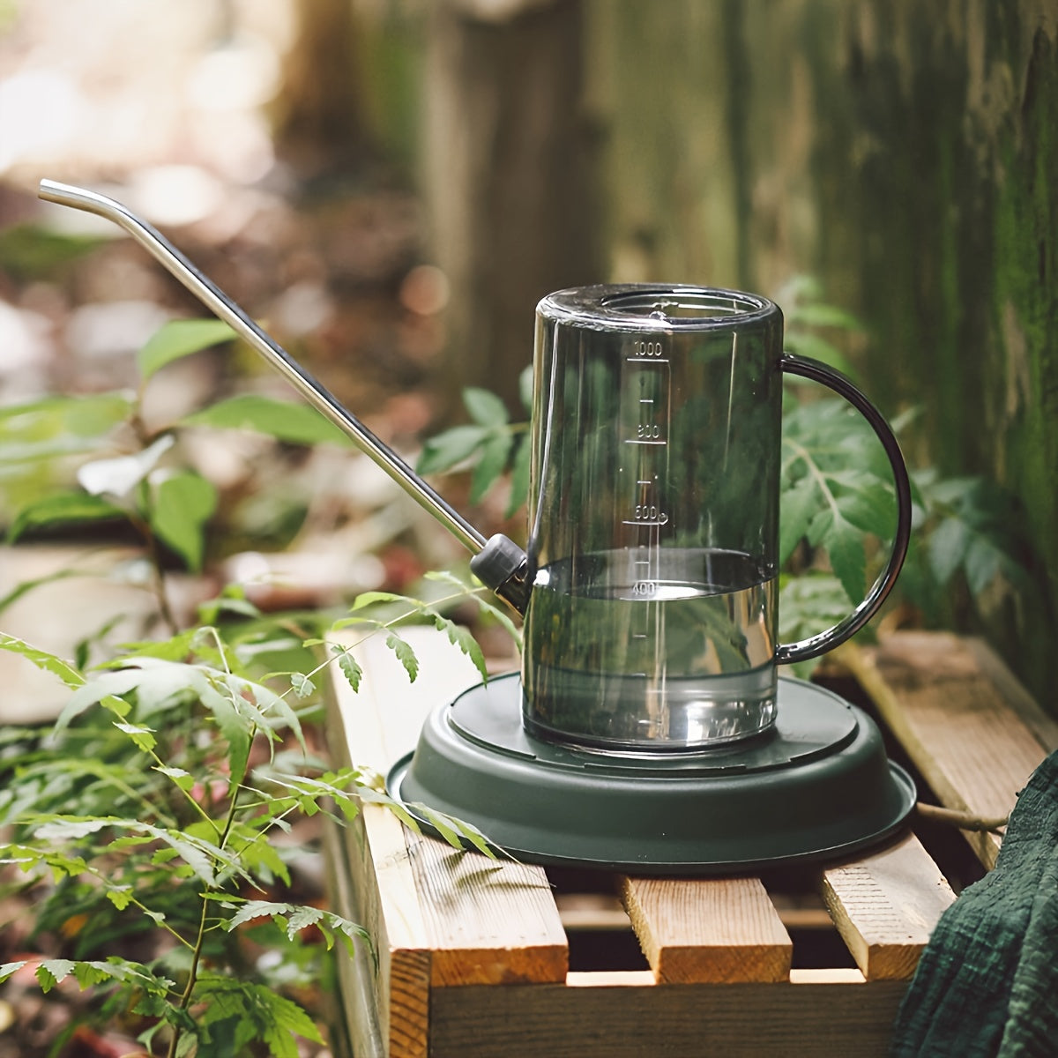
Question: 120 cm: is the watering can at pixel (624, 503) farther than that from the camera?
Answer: no

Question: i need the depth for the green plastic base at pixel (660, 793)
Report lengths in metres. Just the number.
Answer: 0.820

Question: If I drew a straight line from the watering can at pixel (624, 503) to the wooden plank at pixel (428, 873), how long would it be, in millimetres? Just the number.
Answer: 159

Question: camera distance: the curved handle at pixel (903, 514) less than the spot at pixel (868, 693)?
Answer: yes

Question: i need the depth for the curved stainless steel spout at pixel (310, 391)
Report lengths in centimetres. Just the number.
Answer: 85.9

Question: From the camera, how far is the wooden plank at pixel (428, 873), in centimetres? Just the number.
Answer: 82.6

